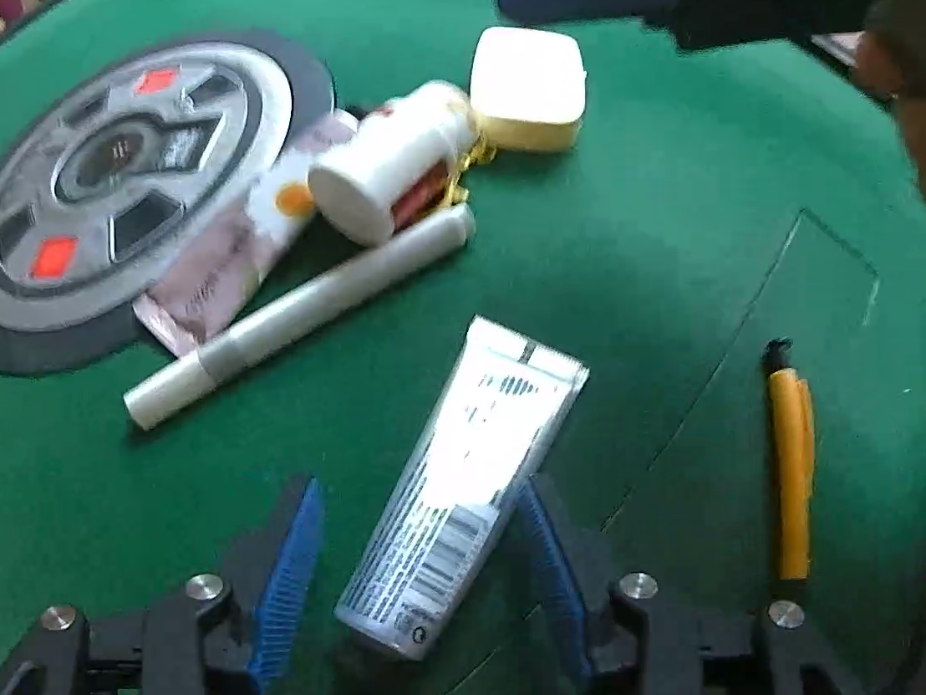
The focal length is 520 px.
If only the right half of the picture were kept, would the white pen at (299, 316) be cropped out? yes
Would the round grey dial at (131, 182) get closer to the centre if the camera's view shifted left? yes
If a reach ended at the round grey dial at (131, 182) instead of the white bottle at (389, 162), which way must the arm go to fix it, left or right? right
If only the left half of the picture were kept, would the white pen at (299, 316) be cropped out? no
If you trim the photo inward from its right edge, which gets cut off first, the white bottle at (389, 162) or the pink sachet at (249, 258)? the white bottle
